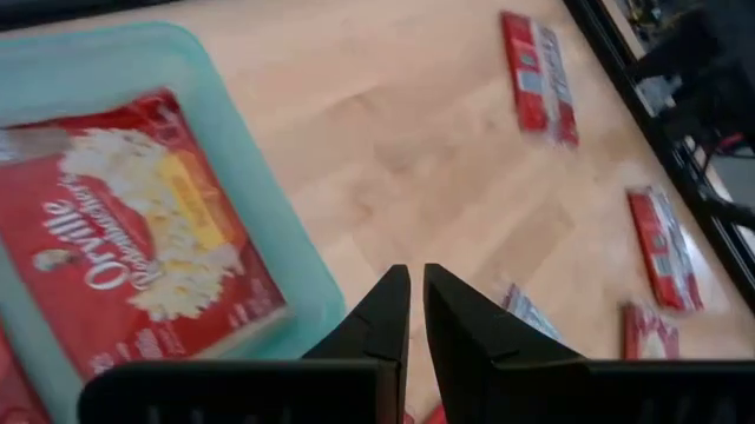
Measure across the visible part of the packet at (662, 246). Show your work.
Actual span ≈ 16.7 cm
Endpoints: (645, 187), (682, 311)
Span in the image = sqrt((682 - 645)^2 + (311 - 187)^2) = 129 px
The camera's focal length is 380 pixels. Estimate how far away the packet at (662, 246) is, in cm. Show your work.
Depth = focal length * actual span / span in the image = 380 * 16.7 / 129 = 49.2 cm
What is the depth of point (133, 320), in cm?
19.8
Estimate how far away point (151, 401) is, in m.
0.035
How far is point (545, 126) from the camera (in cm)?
44.3
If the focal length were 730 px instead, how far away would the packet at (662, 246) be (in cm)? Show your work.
Depth = focal length * actual span / span in the image = 730 * 16.7 / 129 = 94.5 cm
